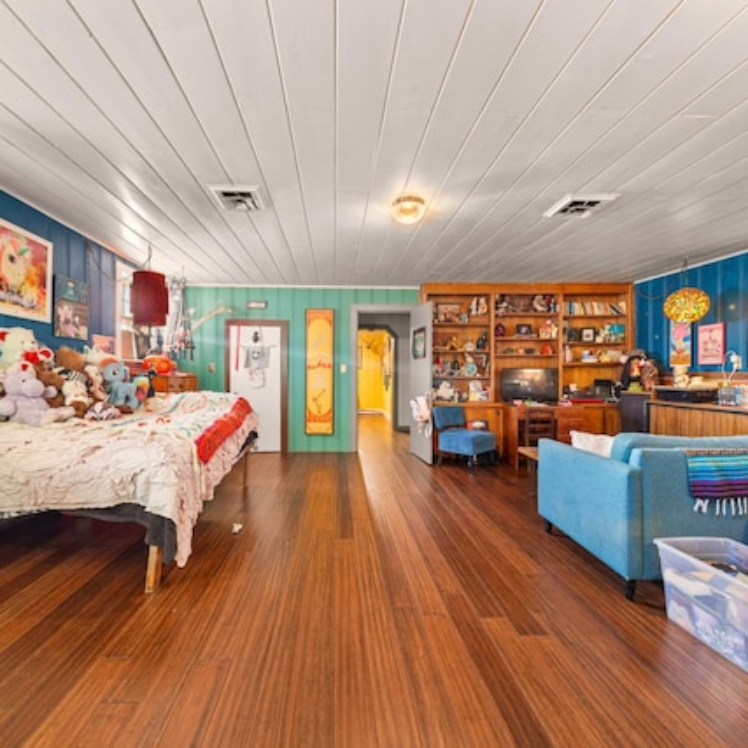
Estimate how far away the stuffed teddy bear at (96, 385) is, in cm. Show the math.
Endpoints: (89, 364), (101, 401)
Real size ≈ 29.3 cm
Size in the image = √((101 - 89)² + (401 - 364)²) = 39 px
Focal length ≈ 420 px
Distance from the camera = focal length · real size / size in the image = 420 · 29.3 / 39 = 315.5 cm
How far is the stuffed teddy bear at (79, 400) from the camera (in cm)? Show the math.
Endpoints: (77, 379), (77, 416)
Real size ≈ 25.2 cm
Size in the image = 416 - 379 = 37 px
Distance from the camera = focal length · real size / size in the image = 420 · 25.2 / 37 = 286.1 cm
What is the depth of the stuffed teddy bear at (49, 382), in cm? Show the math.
Endpoints: (43, 364), (61, 406)
Real size ≈ 30.2 cm
Size in the image = √((61 - 43)² + (406 - 364)²) = 46 px
Distance from the camera = focal length · real size / size in the image = 420 · 30.2 / 46 = 275.7 cm
